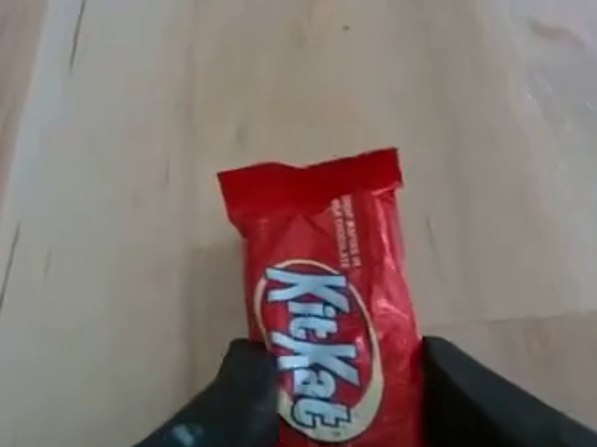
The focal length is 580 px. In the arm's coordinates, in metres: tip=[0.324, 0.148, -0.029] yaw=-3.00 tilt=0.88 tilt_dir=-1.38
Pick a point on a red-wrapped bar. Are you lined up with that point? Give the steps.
Red-wrapped bar: pixel (327, 358)
Going straight down, the gripper lands at: (361, 372)
Offset right in the picture ≈ -0.006 m
Offset up in the picture ≈ -0.007 m (as if seen from straight overhead; perspective puts the point's pixel above the landing spot)
Picture right, in the arm's axes = (cos(yaw), sin(yaw)) = (cos(-3.00), sin(-3.00)) = (-0.990, -0.141)
Picture up, in the arm's axes = (-sin(yaw), cos(yaw)) = (0.141, -0.990)
Move = offset right × picture right + offset up × picture up = -0.006 × (-0.990, -0.141) + (-0.007) × (0.141, -0.990) = (0.005, 0.008) m
Target = tip + move = (0.324, 0.148) + (0.005, 0.008) = (0.329, 0.156) m
Distance to move = √(0.005² + 0.008²) = 0.009 m
Lined up (within 0.02 m)? 0.009 < 0.02, so yes
